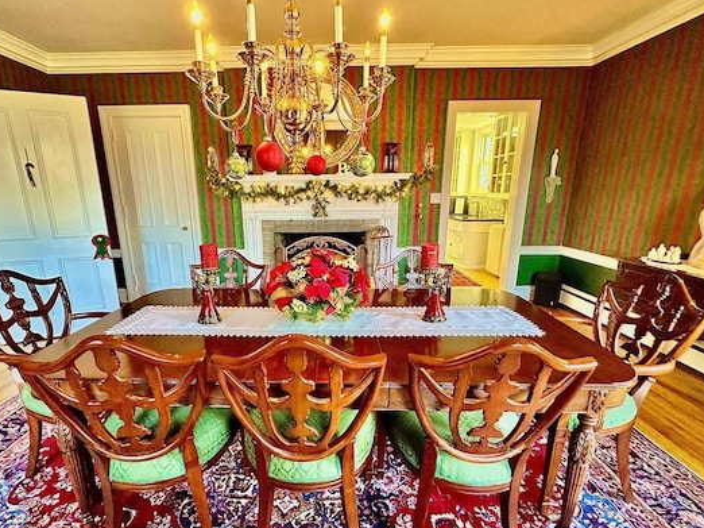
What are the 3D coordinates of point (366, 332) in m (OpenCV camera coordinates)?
(0.05, 0.29, 1.42)

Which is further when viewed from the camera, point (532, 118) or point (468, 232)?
point (468, 232)

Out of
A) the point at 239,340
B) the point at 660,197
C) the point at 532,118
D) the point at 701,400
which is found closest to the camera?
the point at 239,340

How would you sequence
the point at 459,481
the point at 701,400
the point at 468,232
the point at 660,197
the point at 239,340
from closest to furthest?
the point at 459,481 → the point at 239,340 → the point at 701,400 → the point at 660,197 → the point at 468,232

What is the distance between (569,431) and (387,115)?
3.21 meters

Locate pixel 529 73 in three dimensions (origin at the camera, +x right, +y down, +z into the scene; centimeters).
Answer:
(178, -193, 376)

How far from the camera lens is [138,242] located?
3.83 metres

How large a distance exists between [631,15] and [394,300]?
313 centimetres

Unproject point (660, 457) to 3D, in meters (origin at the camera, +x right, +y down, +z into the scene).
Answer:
(1.52, 0.97, 1.80)

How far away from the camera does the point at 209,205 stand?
378 centimetres

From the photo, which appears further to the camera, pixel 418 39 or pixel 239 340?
pixel 418 39

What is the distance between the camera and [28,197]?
2727mm

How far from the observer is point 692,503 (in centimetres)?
154

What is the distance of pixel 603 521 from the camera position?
1.44m

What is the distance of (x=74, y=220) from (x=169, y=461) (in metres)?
2.85

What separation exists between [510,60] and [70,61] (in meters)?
4.43

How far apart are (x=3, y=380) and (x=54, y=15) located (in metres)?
2.75

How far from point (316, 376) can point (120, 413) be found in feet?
1.93

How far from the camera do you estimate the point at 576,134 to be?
154 inches

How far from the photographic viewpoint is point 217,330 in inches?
56.3

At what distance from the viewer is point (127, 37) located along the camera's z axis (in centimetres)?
300

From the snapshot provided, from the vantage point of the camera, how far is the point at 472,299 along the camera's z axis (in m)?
1.93

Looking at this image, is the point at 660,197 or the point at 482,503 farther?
the point at 660,197
